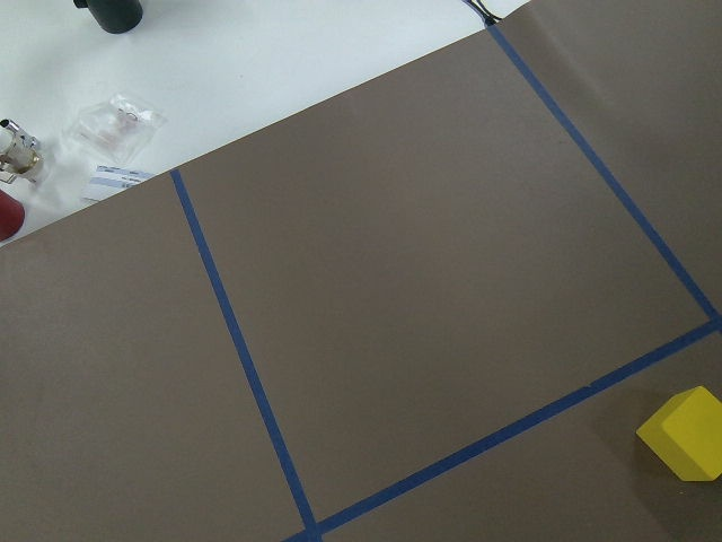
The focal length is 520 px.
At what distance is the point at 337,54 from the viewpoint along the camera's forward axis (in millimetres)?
717

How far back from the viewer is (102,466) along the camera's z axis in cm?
47.6

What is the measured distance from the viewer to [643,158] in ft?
1.747

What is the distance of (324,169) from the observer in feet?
1.848

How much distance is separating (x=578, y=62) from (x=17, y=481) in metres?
0.708

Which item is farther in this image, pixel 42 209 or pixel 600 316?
pixel 42 209

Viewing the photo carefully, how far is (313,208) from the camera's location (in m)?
0.549

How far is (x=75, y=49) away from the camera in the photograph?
76.0cm

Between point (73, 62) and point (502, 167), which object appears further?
point (73, 62)

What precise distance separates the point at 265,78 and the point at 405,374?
1.514 feet

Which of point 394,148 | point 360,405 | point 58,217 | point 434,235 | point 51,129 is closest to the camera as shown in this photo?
point 360,405

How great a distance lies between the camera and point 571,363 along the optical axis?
1.541ft

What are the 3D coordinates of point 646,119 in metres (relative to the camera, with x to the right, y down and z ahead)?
(0.300, -0.162, 0.548)

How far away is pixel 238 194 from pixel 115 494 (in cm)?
31.0

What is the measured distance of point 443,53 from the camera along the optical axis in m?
0.602

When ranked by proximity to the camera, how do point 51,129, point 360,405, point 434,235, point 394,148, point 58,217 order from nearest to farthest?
point 360,405 < point 434,235 < point 394,148 < point 58,217 < point 51,129

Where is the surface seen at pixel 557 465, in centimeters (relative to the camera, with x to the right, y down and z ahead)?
(16.6, 16.2, 44.2)

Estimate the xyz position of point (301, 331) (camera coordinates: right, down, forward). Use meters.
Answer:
(-0.057, 0.056, 0.504)

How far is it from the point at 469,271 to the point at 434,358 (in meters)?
0.092

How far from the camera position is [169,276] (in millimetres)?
537

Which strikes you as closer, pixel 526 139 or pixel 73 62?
pixel 526 139

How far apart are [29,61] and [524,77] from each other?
27.24 inches

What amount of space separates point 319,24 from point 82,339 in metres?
0.519
